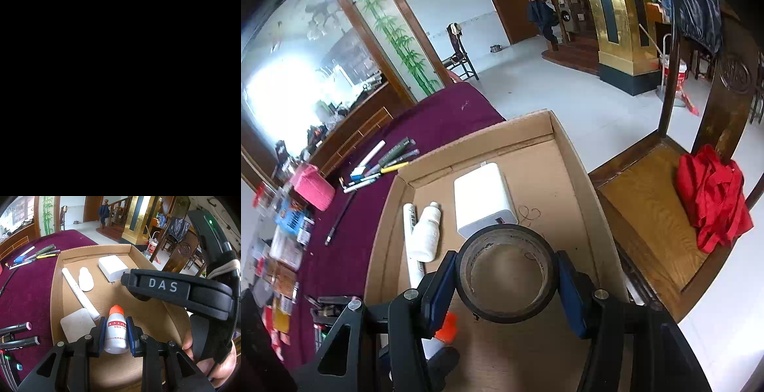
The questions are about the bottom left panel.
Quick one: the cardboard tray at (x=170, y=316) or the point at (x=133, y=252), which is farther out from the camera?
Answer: the point at (x=133, y=252)
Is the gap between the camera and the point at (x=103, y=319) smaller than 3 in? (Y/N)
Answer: N
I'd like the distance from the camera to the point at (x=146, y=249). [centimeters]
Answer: 198.4 cm
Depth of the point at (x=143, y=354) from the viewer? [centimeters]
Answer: 6.4 cm
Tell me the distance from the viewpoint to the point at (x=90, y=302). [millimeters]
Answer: 148 mm
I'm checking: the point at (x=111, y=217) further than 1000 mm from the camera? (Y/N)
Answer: Y
